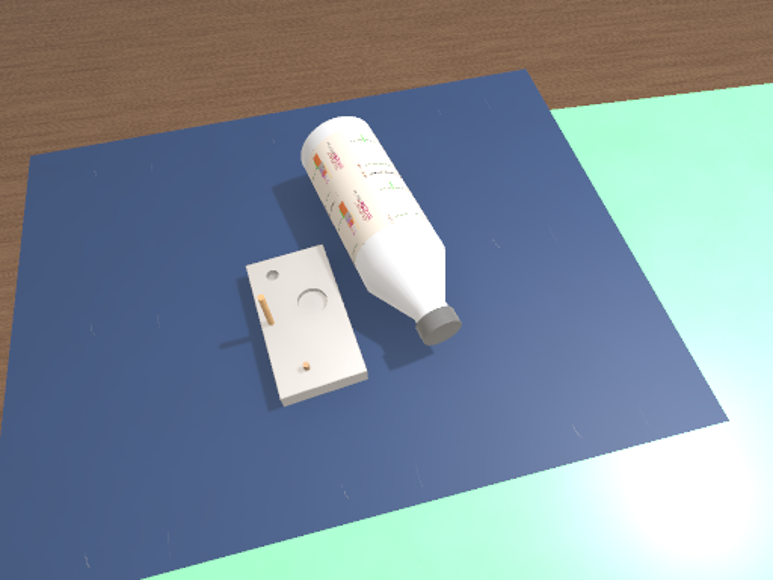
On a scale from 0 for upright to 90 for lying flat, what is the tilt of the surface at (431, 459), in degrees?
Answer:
90 degrees.
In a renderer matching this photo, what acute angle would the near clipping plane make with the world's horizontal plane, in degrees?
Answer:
30 degrees.
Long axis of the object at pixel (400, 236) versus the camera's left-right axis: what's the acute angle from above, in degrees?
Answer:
65 degrees.
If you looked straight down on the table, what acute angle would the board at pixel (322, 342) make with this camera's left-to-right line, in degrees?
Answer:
71 degrees.
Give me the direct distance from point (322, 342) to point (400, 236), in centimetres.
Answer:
9.6 cm.
